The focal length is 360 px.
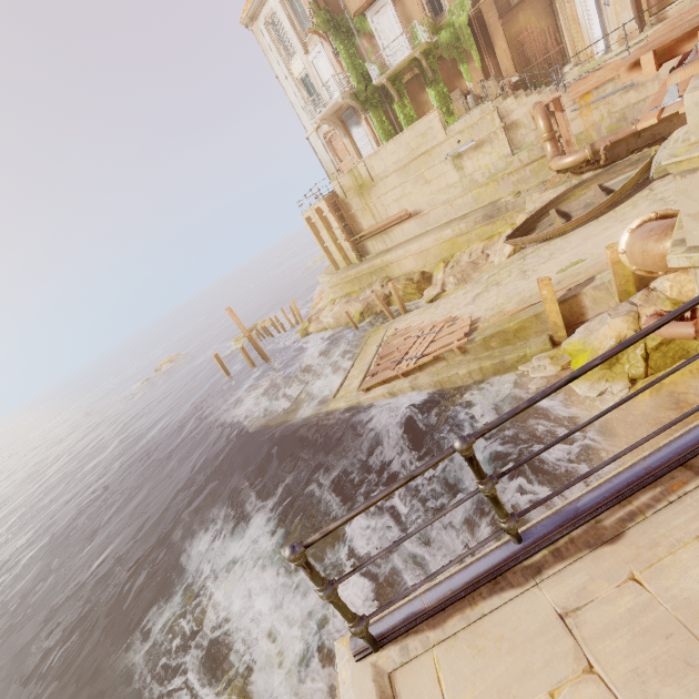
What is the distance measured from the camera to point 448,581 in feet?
7.79

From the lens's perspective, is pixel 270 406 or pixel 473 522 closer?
pixel 473 522

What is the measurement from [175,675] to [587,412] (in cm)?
1299

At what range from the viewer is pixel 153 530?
1749cm

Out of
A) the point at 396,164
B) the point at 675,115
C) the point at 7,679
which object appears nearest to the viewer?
the point at 675,115

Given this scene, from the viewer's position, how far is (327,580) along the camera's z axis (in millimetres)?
2143

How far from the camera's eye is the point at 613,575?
2.03 m

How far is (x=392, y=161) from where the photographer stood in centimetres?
2138

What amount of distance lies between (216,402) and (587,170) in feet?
93.2

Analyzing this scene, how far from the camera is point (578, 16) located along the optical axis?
18.2 metres

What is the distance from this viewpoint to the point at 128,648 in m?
11.9

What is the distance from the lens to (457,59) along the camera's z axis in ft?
69.2

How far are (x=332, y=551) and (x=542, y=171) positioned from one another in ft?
62.7

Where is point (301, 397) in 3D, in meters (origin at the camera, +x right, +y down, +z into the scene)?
(-2.60, 2.61, 19.17)

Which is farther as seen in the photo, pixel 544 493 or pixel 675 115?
pixel 675 115

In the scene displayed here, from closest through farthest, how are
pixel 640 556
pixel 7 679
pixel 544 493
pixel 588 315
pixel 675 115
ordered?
pixel 640 556 < pixel 544 493 < pixel 588 315 < pixel 675 115 < pixel 7 679

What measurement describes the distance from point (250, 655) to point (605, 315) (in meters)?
12.6

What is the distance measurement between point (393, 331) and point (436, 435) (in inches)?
305

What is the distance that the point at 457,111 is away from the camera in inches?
877

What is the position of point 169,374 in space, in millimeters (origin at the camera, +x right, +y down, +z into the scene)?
(-26716, 3725, 52723)

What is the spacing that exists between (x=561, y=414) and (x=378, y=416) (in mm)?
6961

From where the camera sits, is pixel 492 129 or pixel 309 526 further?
pixel 492 129

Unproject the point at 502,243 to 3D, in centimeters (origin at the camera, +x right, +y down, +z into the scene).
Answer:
(737, -511, 1712)
